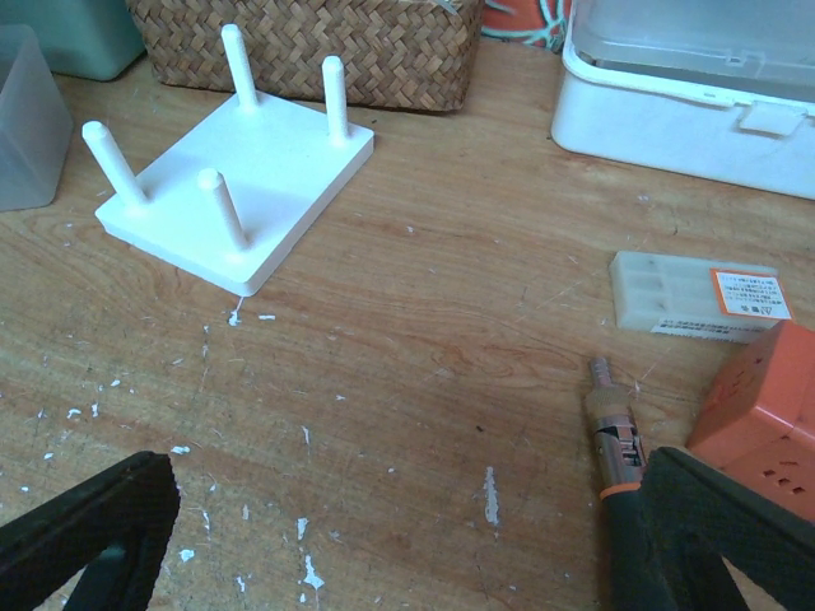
Required end-effector translation to the screwdriver at (x=638, y=582) (cm)? Number only. Positive means left and down and forward.
Answer:
[-9.3, 11.8, 5.7]
Required end-effector translation to the wicker basket at (x=405, y=51) (cm)? Number only. Count left and down and forward as positive.
Answer:
[0.5, -7.5, 32.1]
do i go right to grab the orange socket cube at (x=754, y=432)? Reply YES or NO.
Answer:
YES.
side-to-side offset of the white peg stand at (x=222, y=206) from fingertips
[cm] Number only. Use signs: + is left.
Answer:
10.1
Forward gap along the approach axis between gripper tips and the white peg stand at (x=222, y=206) (cm)? Number only.
Answer:
18.6
How far must I push the gripper forward so the fingertips line up with the orange socket cube at (x=754, y=432) (cm)? Number only.
Answer:
9.6
